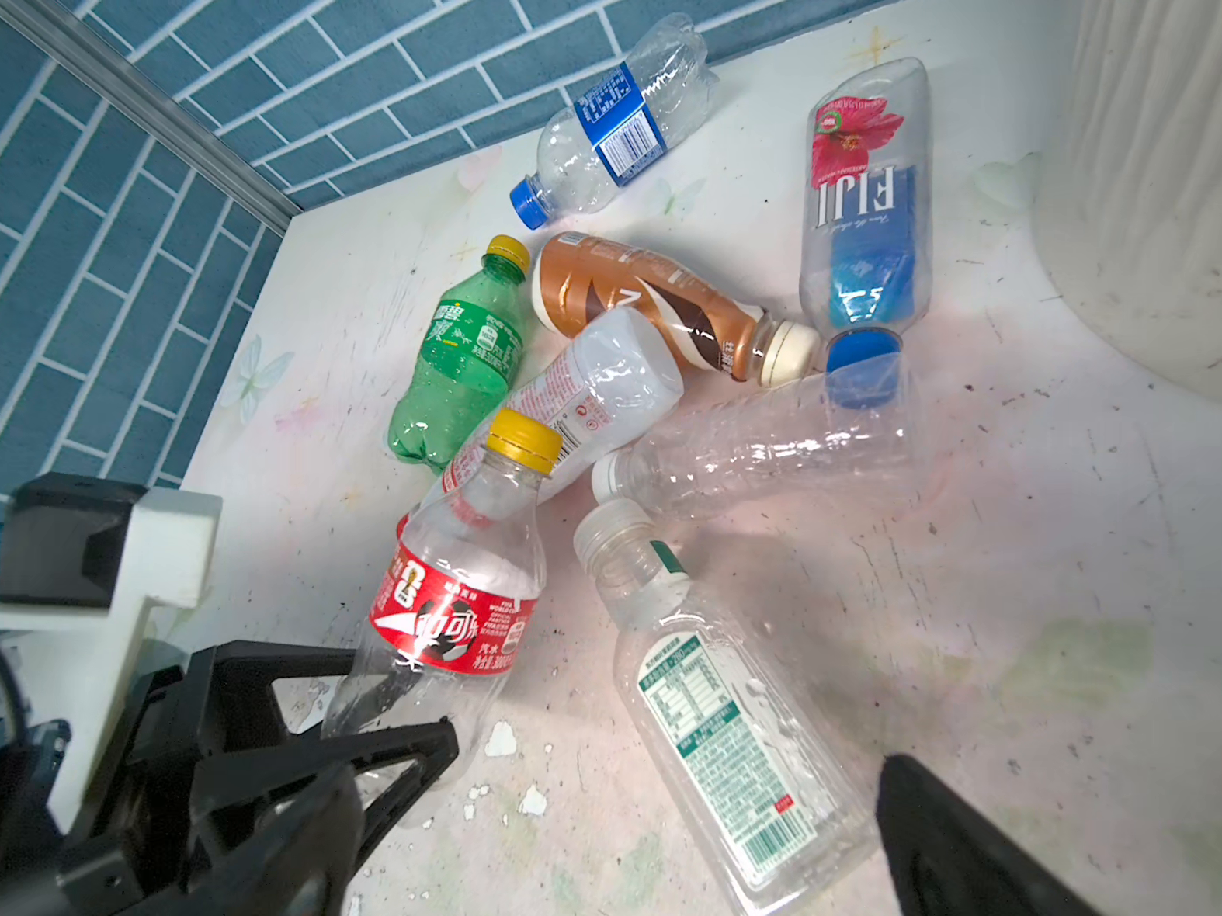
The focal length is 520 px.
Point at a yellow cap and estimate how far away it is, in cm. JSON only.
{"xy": [525, 441], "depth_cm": 21.3}
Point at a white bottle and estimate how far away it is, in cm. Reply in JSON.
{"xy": [779, 813], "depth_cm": 17.1}
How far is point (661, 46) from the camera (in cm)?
33.3
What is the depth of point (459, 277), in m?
0.453
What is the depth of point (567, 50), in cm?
44.2
